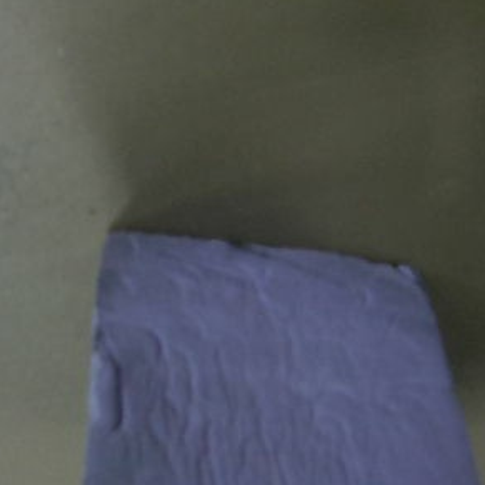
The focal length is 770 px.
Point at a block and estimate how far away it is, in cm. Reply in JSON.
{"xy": [275, 439], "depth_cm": 11.1}
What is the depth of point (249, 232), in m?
0.14
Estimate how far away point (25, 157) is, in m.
0.13
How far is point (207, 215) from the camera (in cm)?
13.7
